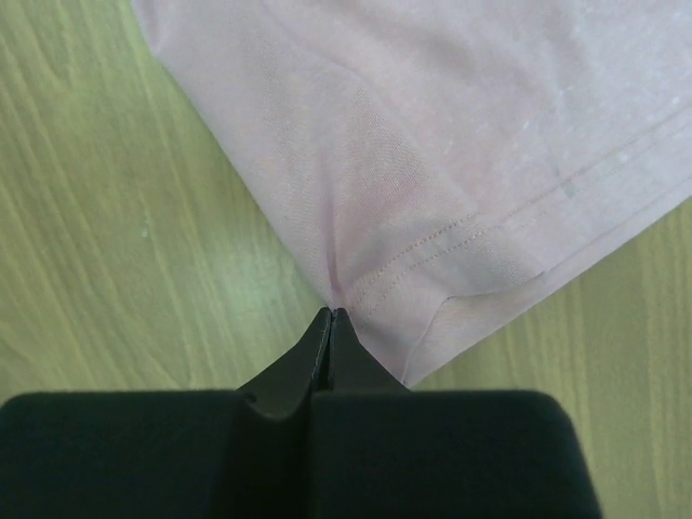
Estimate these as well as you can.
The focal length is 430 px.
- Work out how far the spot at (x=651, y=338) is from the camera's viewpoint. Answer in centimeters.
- It's roughly 20.9 cm from the lens.
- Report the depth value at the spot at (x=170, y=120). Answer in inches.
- The camera is 7.2 in from the spot at (x=170, y=120).
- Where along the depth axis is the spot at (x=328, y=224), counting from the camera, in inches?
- It's 7.4 in away.
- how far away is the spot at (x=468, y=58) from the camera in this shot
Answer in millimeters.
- Maybe 174 mm.
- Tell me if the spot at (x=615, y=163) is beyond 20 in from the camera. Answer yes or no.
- No
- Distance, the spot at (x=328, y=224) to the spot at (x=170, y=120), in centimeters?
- Approximately 8.1 cm.
